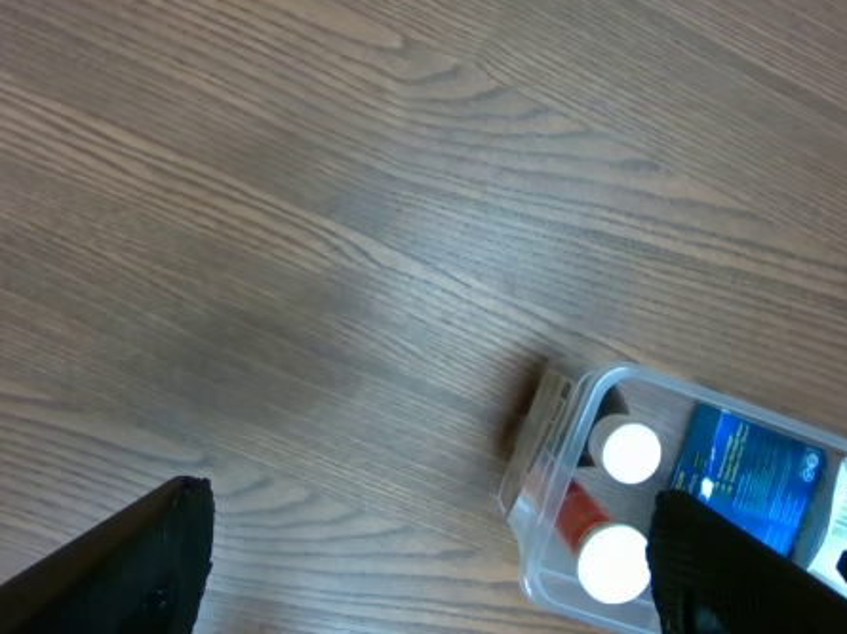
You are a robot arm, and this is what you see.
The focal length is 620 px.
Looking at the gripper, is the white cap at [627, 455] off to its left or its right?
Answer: Right
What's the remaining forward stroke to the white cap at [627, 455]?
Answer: 0.160 m
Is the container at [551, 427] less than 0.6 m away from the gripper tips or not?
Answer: Yes
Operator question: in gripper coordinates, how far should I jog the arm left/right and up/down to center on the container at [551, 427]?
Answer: Right 0.068 m, down 0.145 m
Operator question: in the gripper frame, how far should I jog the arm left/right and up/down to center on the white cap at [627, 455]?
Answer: Right 0.095 m, down 0.127 m
